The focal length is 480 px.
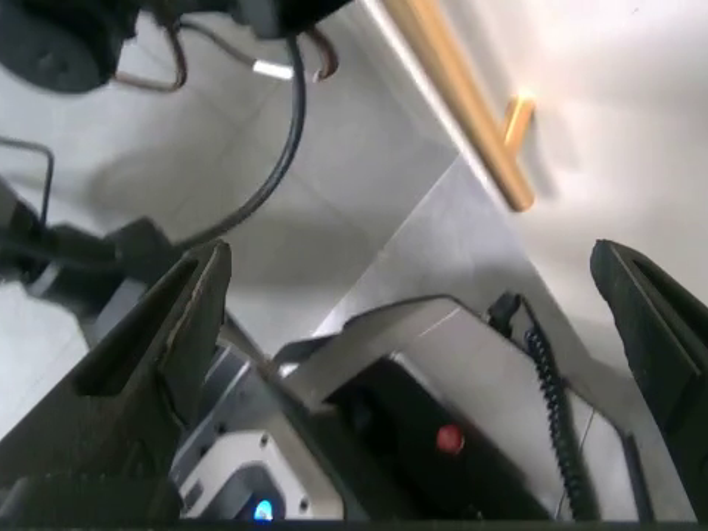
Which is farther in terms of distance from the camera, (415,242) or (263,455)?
(415,242)

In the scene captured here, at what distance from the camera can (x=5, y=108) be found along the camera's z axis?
22.57 inches

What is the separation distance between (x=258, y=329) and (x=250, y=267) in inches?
6.59

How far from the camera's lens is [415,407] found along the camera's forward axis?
2.208 feet

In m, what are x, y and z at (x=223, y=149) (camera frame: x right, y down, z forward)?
(-0.193, -0.172, 0.726)

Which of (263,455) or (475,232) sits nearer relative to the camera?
(263,455)

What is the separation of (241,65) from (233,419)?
18.20 inches

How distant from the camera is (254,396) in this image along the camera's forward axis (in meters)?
0.531

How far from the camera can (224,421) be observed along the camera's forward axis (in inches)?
20.77

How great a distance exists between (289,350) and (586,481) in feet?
1.532

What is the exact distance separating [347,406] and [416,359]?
121mm

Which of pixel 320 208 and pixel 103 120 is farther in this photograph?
pixel 320 208

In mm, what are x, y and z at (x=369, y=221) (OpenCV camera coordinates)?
(31, -85, 951)

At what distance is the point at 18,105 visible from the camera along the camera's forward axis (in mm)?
576

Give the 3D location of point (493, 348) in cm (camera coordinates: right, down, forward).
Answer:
(19.2, 11.5, 65.5)

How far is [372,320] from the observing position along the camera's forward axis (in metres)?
0.707

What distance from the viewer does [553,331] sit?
0.748 m

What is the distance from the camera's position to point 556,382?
24.43 inches

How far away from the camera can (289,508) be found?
0.482 meters

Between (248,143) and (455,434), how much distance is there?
0.515 m

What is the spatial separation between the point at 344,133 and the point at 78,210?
0.408 metres
